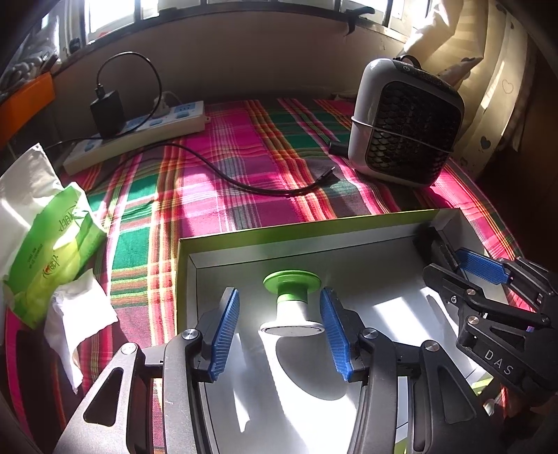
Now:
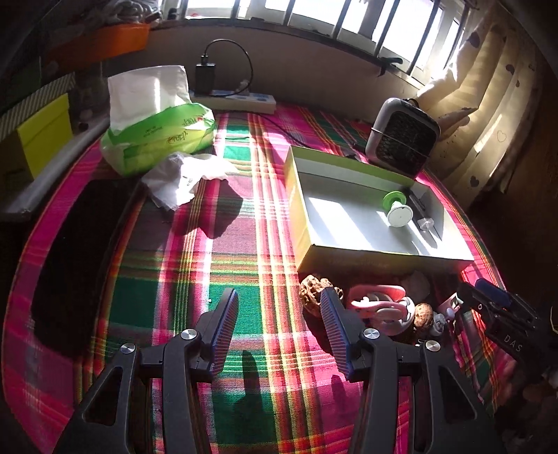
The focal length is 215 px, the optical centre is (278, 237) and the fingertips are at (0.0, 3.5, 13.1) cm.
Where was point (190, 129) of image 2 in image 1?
[58, 247]
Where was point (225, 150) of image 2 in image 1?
[117, 246]
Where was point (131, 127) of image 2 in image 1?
[13, 266]
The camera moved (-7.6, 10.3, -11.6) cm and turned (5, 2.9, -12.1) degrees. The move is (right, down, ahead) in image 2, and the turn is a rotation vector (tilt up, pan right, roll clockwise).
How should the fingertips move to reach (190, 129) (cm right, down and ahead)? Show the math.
Same point in image 1: (58, 247)
Lens distortion: too large to triangulate
Depth by eye ≈ 21.0 cm
Right of the camera ≈ -10.1 cm
Down from the camera ≈ -12.5 cm
From the fingertips = (right, down, depth) − fingertips = (-10.1, -12.5, 21.0) − (0.0, 3.5, 13.1) = (-10.1, -16.0, 7.9) cm
Between the fingers? no
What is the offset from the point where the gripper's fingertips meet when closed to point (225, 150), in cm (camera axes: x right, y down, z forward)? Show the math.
Same point in image 1: (117, 246)
Lens distortion: too large to triangulate
Depth by eye ≈ 25.6 cm
Right of the camera ≈ -6.9 cm
Down from the camera ≈ -11.2 cm
From the fingertips = (right, down, depth) − fingertips = (-6.9, -11.2, 25.6) − (0.0, 3.5, 13.1) = (-6.9, -14.7, 12.5) cm
Between the fingers? no
